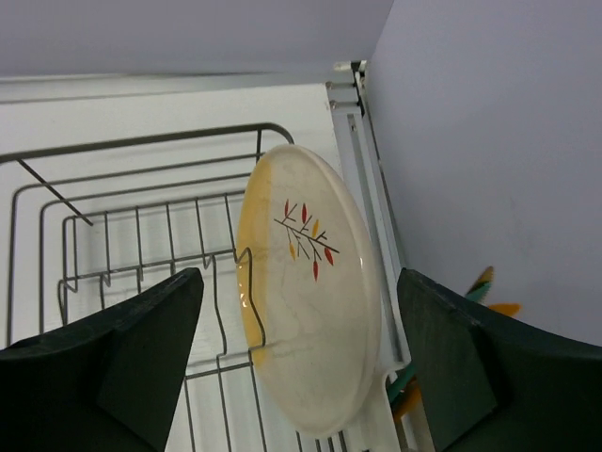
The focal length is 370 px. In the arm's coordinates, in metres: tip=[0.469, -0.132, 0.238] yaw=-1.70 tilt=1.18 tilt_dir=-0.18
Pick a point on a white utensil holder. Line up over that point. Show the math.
White utensil holder: pixel (381, 427)
Spot straight below the gripper: (278, 311)
Error right in the picture ≈ 0.065 m
Error up in the picture ≈ -0.075 m
Picture right, in the arm's axes = (cos(yaw), sin(yaw)) = (cos(-1.70), sin(-1.70)) = (-0.129, -0.992)
Picture up, in the arm's axes = (-sin(yaw), cos(yaw)) = (0.992, -0.129)
Move = error right × picture right + error up × picture up = 0.065 × (-0.129, -0.992) + (-0.075) × (0.992, -0.129) = (-0.083, -0.055) m
Goal = tip + move = (0.469, -0.132) + (-0.083, -0.055) = (0.386, -0.187) m
Distance to move = √((-0.083)² + (-0.055)²) = 0.100 m
Lined up to begin with (within 0.02 m)? 0.100 ≥ 0.02, so no
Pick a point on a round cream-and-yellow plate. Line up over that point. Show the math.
Round cream-and-yellow plate: pixel (315, 311)
Spot straight below the gripper: (278, 311)
Error right in the picture ≈ 0.022 m
Error up in the picture ≈ -0.003 m
Picture right, in the arm's axes = (cos(yaw), sin(yaw)) = (cos(-1.70), sin(-1.70)) = (-0.129, -0.992)
Picture up, in the arm's axes = (-sin(yaw), cos(yaw)) = (0.992, -0.129)
Move = error right × picture right + error up × picture up = 0.022 × (-0.129, -0.992) + (-0.003) × (0.992, -0.129) = (-0.006, -0.021) m
Goal = tip + move = (0.469, -0.132) + (-0.006, -0.021) = (0.463, -0.153) m
Distance to move = √((-0.006)² + (-0.021)²) = 0.022 m
Lined up to begin with (within 0.02 m)? 0.022 ≥ 0.02, so no
